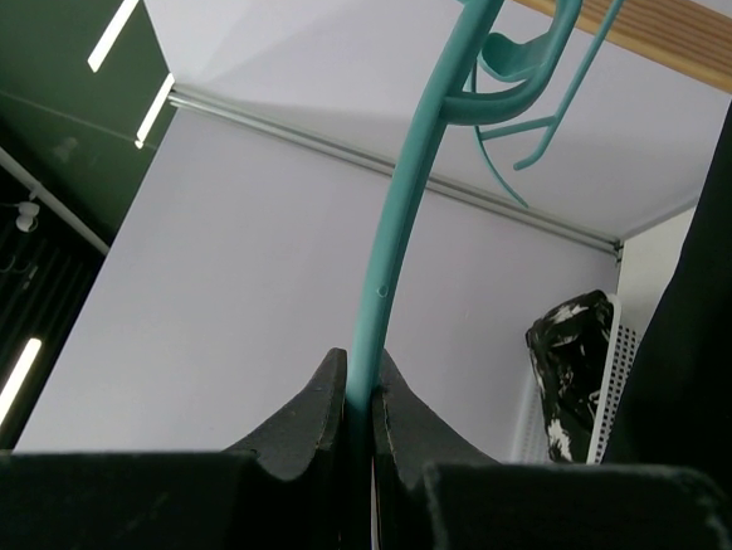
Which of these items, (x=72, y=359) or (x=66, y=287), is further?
(x=66, y=287)

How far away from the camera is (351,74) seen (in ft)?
2.594

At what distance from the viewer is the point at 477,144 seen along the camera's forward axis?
2.777 feet

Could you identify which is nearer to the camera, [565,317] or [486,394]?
[565,317]

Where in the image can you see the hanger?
(404, 220)

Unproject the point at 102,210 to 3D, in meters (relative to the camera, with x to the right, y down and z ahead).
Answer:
(-1.553, -0.378, 2.914)

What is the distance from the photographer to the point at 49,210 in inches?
104.80

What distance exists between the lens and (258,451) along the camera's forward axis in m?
0.072

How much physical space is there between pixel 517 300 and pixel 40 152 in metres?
2.604

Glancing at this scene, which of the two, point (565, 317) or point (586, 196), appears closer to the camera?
point (565, 317)

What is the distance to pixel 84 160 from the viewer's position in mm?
2533

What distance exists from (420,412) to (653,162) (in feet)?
2.727

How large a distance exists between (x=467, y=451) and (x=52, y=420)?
0.943 m

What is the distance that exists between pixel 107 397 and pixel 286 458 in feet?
2.949

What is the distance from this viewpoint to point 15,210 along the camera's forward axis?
2557 millimetres

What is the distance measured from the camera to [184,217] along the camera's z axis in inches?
36.61

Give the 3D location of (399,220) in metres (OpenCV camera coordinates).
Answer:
(0.007, -0.011, 0.105)

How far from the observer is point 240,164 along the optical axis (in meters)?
0.971
